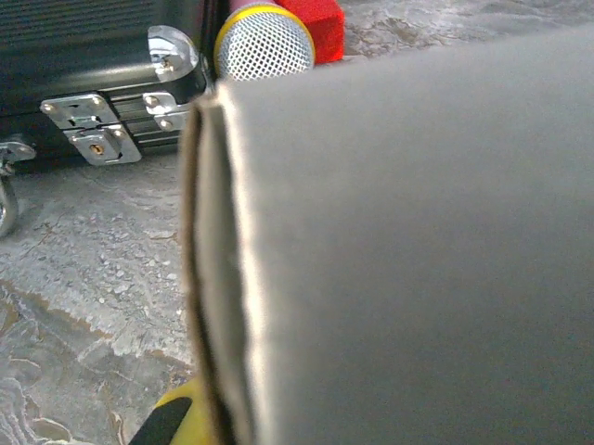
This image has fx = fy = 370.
- the spot at [338, 41] observed depth: 22 cm.
- the spot at [45, 52] observed depth: 14 cm.
- the spot at [37, 211] observed depth: 18 cm.
- the spot at [290, 59] observed depth: 18 cm.
- the spot at [170, 90] observed depth: 15 cm.
- the spot at [126, 283] observed depth: 16 cm.
- the spot at [58, 141] range from camera: 17 cm.
